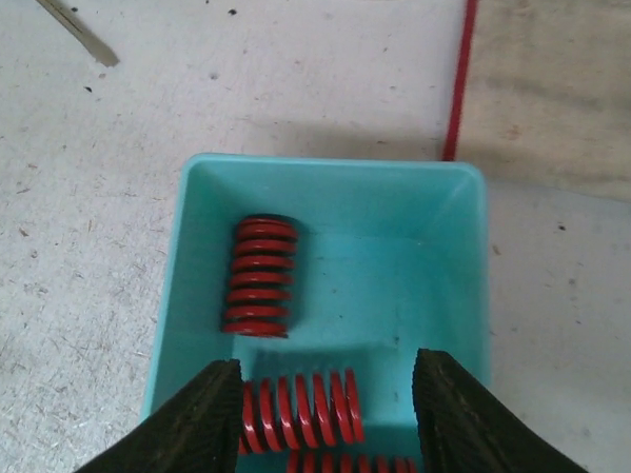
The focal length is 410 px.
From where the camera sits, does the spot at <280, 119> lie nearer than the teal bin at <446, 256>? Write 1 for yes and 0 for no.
0
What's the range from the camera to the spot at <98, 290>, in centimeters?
21 centimeters
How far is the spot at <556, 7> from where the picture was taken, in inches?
9 inches
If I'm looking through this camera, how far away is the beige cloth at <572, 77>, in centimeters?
21 centimeters
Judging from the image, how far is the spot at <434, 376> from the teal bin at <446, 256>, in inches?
4 inches
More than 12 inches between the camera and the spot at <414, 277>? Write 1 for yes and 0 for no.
0
